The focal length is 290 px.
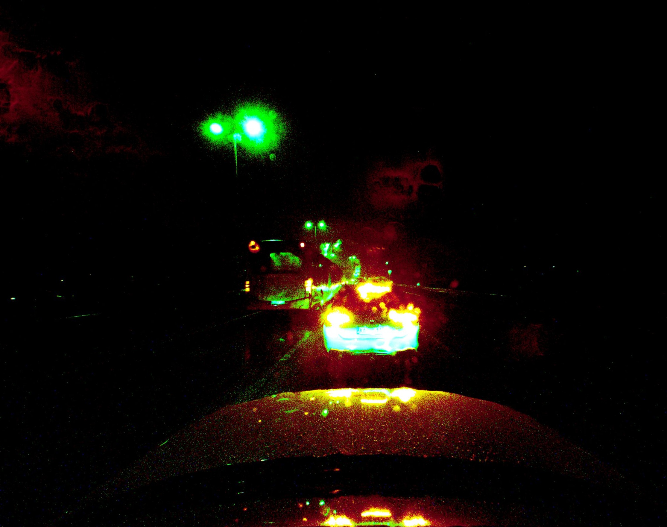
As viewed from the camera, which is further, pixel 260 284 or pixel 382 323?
pixel 260 284

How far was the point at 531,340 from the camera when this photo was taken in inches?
259

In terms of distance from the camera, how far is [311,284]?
37.0 feet

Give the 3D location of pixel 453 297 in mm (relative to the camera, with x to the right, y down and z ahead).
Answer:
(8541, 2355, 19966)

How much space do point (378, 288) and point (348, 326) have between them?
0.88m

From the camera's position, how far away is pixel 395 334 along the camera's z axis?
467 centimetres

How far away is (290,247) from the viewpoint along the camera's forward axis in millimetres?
11184

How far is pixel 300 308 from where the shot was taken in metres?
11.0

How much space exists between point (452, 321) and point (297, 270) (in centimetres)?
594

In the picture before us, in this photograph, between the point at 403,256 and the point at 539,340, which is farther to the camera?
the point at 403,256

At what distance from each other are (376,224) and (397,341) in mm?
1931

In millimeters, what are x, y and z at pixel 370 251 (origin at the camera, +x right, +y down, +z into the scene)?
(622, -205, 4871)

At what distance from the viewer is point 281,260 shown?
11141 mm

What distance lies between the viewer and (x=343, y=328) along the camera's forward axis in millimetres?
4789

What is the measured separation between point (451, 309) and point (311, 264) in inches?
284

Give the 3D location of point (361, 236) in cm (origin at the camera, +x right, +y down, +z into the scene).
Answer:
(48, -45, 497)

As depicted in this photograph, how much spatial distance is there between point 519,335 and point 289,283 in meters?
7.69

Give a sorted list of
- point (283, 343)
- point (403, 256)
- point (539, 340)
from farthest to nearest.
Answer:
point (403, 256) > point (283, 343) > point (539, 340)

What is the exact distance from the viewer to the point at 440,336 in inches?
289

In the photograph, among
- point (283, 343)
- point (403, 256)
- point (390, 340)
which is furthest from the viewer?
point (403, 256)

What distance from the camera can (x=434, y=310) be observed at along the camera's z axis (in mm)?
13563

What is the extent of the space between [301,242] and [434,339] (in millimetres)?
6225

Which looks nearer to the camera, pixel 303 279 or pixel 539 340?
pixel 539 340
